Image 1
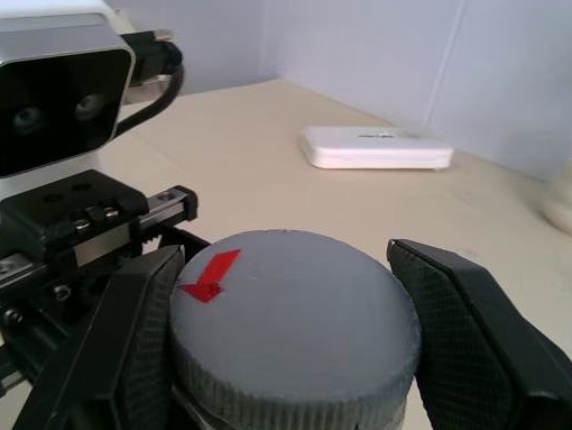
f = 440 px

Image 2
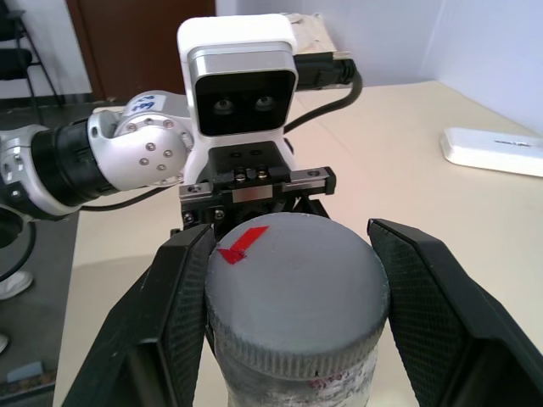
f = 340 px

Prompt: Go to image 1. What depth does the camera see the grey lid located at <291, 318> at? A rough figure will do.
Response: 83mm

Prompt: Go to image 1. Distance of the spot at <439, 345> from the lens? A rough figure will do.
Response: 80mm

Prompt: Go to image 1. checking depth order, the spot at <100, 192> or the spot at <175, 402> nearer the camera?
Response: the spot at <175, 402>

